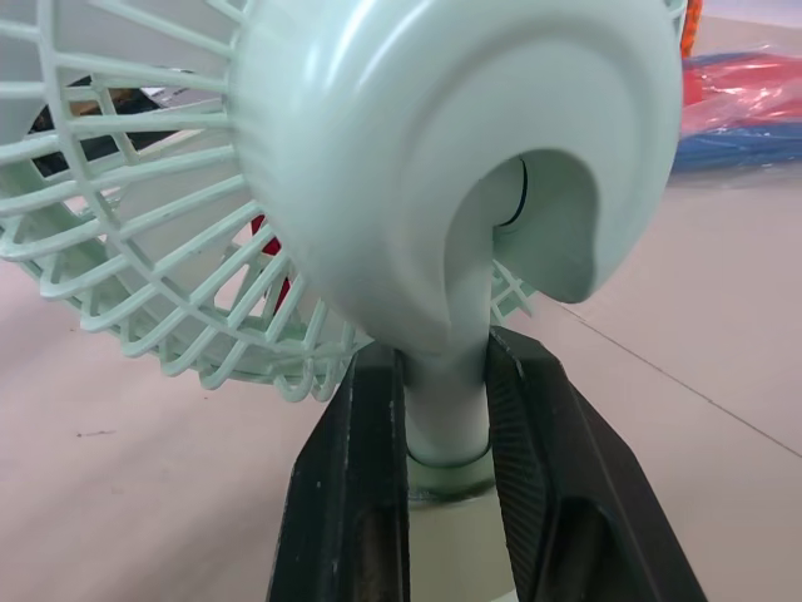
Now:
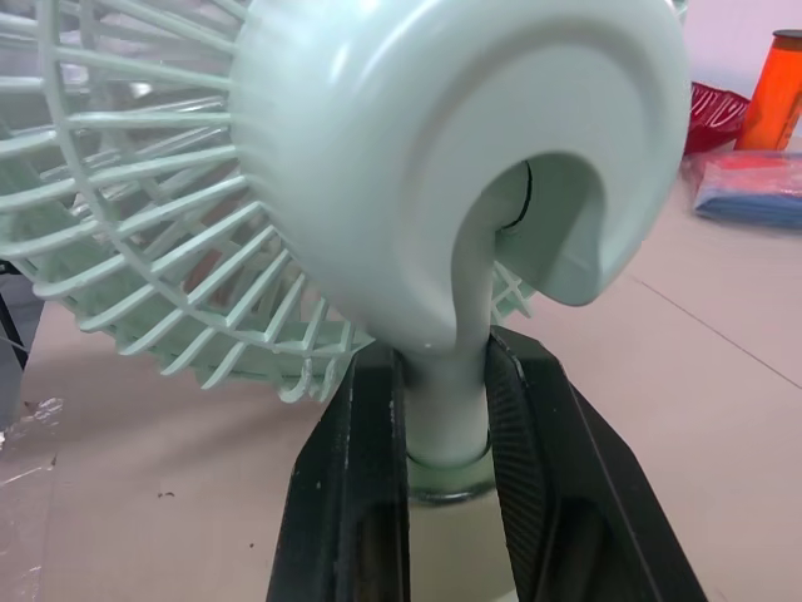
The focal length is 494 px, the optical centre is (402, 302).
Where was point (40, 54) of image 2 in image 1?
moved
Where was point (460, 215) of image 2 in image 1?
moved
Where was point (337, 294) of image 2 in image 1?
moved
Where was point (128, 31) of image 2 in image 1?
moved
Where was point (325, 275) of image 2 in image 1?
moved
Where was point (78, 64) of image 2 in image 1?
moved
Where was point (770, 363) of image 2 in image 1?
[771, 432]
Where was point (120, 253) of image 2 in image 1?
moved
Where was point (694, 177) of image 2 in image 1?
hidden
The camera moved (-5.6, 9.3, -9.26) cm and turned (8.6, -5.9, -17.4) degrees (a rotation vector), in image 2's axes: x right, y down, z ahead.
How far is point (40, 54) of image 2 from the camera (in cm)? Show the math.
In image 1: it moved, so can't triangulate
Depth by eye ≈ 5.9 cm
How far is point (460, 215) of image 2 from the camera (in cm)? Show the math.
In image 1: it moved, so can't triangulate
Depth by eye ≈ 5.8 cm
